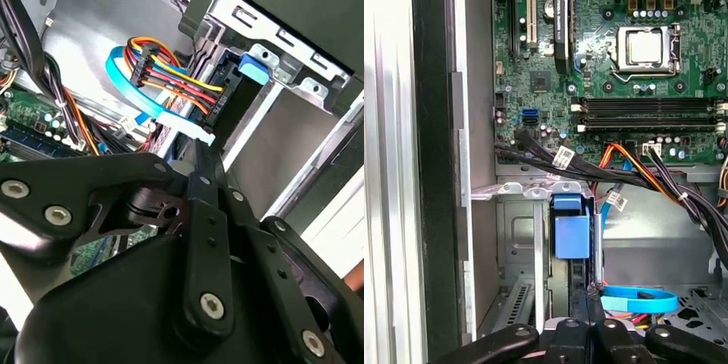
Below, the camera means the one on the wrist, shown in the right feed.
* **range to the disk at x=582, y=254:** 18 centimetres.
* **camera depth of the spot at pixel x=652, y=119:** 30 centimetres.
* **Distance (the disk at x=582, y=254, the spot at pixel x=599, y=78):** 20 centimetres.
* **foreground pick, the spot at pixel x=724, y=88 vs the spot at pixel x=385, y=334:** The spot at pixel x=724, y=88.
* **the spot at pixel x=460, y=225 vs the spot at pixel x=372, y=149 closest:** The spot at pixel x=460, y=225.
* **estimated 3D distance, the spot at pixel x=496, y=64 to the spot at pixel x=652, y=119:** 17 centimetres.
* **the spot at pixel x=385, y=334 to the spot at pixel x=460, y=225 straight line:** 29 centimetres.
